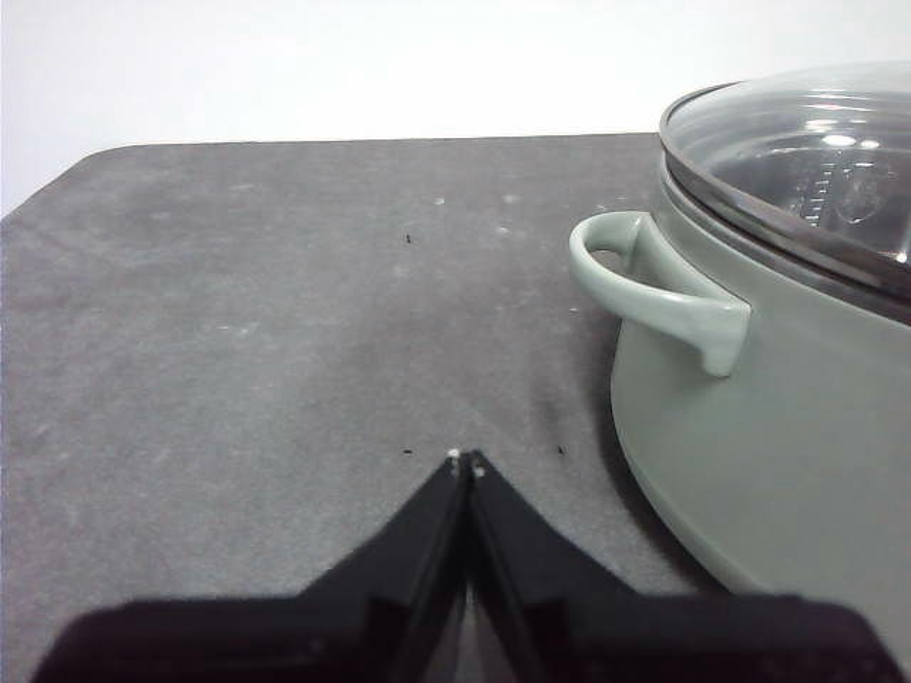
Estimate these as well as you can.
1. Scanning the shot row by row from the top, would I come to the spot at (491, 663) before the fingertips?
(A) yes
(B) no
B
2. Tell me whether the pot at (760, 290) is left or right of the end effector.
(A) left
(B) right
B
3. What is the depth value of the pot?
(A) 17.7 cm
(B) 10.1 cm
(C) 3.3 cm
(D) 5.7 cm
A
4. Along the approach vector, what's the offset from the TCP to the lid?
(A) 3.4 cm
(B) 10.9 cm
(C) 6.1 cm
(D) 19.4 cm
D
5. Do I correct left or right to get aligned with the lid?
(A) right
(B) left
A
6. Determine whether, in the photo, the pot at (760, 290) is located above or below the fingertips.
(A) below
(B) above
B
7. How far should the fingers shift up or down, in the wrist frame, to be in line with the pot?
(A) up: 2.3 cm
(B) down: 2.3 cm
A
